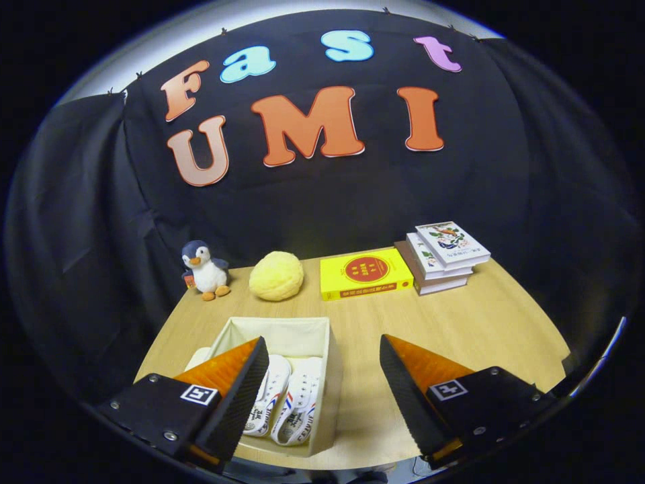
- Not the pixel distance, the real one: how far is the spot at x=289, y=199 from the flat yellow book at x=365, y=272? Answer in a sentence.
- It's about 0.427 metres.
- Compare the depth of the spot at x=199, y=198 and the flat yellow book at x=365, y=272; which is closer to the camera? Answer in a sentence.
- It looks like the flat yellow book at x=365, y=272 is nearer.
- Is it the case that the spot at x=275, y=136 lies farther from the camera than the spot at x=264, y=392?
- Yes.
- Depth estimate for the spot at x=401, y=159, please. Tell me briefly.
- 0.708 metres, roughly.
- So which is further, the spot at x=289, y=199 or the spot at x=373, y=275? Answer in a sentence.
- The spot at x=289, y=199 is further away.
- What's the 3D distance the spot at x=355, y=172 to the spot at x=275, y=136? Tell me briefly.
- Close to 0.327 metres.
